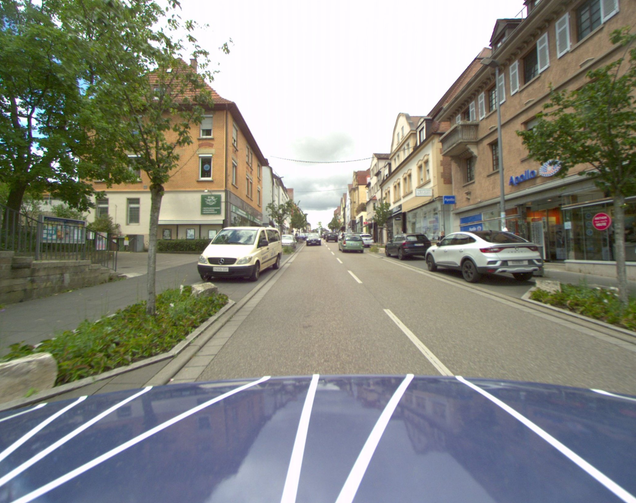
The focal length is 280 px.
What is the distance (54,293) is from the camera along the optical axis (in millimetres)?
6893

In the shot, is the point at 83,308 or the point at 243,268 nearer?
the point at 83,308

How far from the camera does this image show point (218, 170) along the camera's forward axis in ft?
66.7

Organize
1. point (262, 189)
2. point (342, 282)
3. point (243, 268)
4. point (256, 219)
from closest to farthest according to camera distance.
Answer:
point (243, 268), point (342, 282), point (256, 219), point (262, 189)

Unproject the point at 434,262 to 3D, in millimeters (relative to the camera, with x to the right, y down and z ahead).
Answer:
(4470, 402, 10726)

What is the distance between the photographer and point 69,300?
6.96 metres

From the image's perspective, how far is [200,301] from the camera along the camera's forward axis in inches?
198

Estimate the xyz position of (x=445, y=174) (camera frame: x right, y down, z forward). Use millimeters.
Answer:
(9551, -5759, 20569)

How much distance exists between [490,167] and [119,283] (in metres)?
17.3

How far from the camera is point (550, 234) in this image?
14.6m

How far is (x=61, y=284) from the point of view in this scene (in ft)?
23.1

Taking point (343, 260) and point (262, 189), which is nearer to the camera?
point (343, 260)

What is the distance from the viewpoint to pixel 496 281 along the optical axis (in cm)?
928

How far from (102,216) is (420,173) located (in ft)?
82.3

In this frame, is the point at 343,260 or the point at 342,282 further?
the point at 343,260

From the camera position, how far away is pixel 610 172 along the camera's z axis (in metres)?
5.32

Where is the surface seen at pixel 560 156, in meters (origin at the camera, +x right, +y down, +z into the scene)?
(5.03, -1.96, 5.70)

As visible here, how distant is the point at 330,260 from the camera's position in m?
17.1

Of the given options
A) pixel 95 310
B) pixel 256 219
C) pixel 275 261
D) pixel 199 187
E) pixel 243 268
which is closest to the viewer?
pixel 95 310

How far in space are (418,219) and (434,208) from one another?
3.77 metres

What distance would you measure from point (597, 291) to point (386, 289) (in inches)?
213

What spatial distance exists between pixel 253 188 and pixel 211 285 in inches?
837

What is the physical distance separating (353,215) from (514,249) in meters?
54.6
